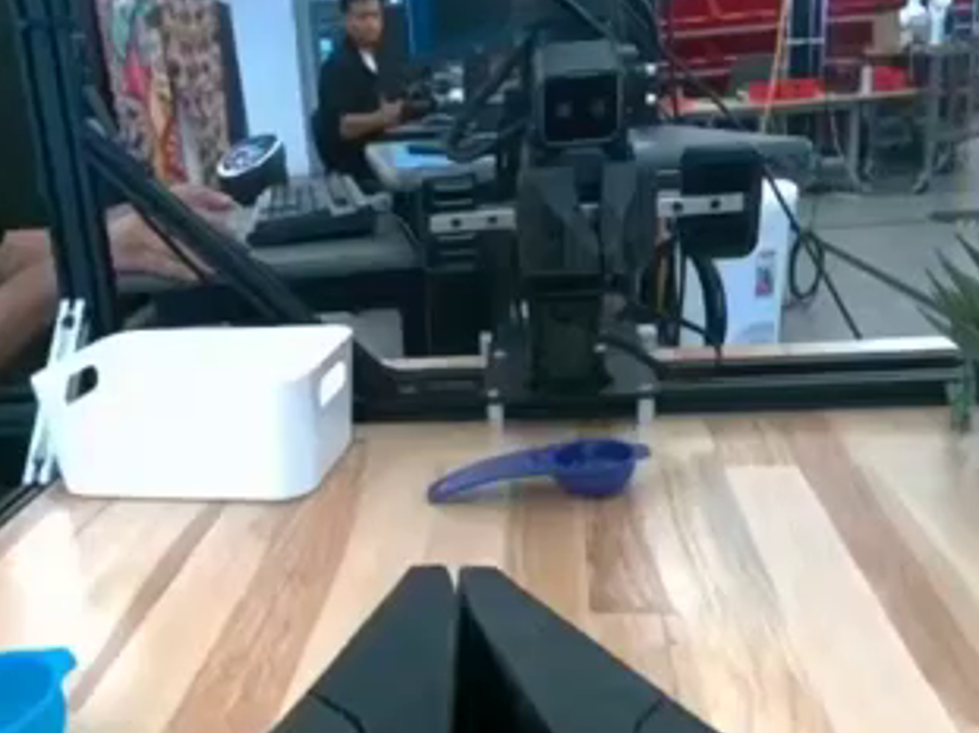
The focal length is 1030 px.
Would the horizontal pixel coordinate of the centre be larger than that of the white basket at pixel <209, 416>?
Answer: yes
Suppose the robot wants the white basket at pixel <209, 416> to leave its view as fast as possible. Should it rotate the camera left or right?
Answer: right
